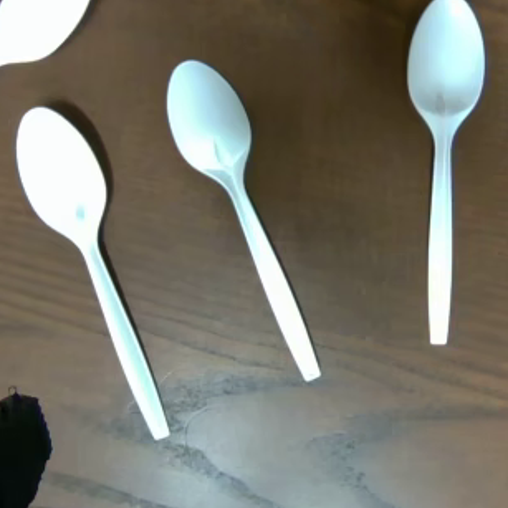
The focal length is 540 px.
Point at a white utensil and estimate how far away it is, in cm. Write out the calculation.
Position in the image: (207, 113)
Edges: (185, 63), (311, 380)
Apparent size = sqrt((311 - 185)^2 + (380 - 63)^2) = 341 px
Actual size: about 16.9 cm
Distance from the camera = focal length * actual size / apparent size = 540 * 16.9 / 341 = 26.8 cm
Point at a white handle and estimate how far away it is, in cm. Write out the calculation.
Position in the image: (123, 333)
Edges: (88, 247), (163, 438)
Apparent size = sqrt((163 - 88)^2 + (438 - 247)^2) = 205 px
Actual size: about 10.0 cm
Distance from the camera = focal length * actual size / apparent size = 540 * 10.0 / 205 = 26.3 cm
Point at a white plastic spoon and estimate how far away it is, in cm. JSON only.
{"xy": [445, 55], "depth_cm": 25.8}
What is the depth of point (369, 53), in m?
0.270
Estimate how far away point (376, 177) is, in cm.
26.8
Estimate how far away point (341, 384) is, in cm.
26.5
